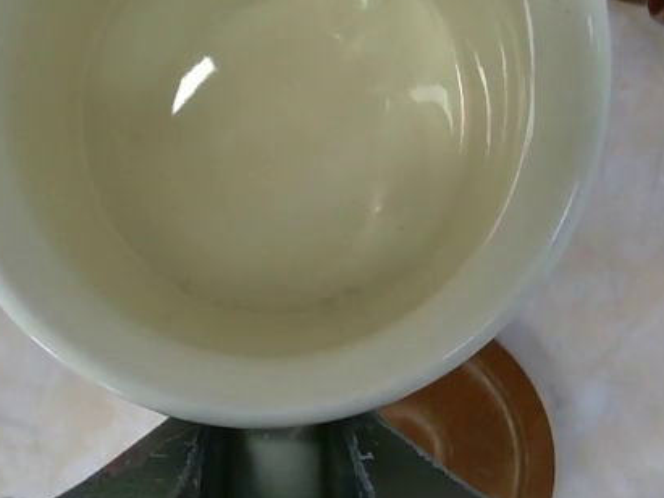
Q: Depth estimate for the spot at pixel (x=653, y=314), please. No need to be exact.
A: The camera is 250 mm from the spot at pixel (x=653, y=314).
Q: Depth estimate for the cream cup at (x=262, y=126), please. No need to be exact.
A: The camera is 120 mm from the cream cup at (x=262, y=126).
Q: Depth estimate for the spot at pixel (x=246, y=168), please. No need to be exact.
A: The camera is 119 mm from the spot at pixel (x=246, y=168).
